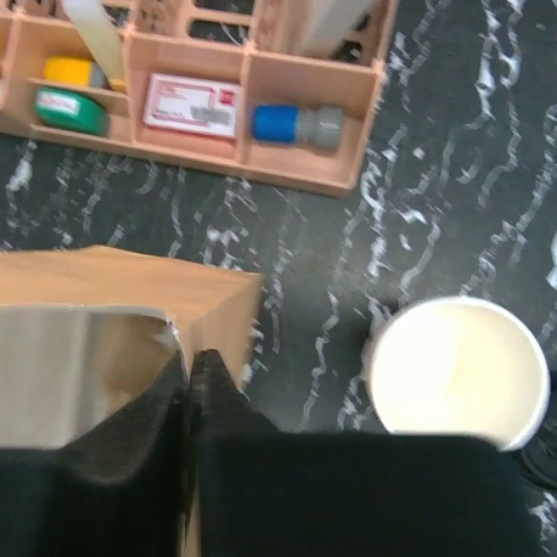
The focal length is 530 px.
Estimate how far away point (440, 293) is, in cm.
39.6
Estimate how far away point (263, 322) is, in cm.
41.7
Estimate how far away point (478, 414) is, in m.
0.273
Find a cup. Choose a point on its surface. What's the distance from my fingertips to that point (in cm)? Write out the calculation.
Where the fingertips would meet: pixel (191, 360), depth ≈ 14.9 cm
Cup: pixel (456, 367), depth ≈ 27.5 cm
Ahead = object depth − fingertip depth = 27.5 − 14.9 = 12.6 cm
Right of the fingertips ≈ 13.2 cm
Down from the fingertips ≈ 1.9 cm
Total distance = √(ahead² + right² + down²) = √(12.6² + 13.2² + 1.9²) = 18.3 cm
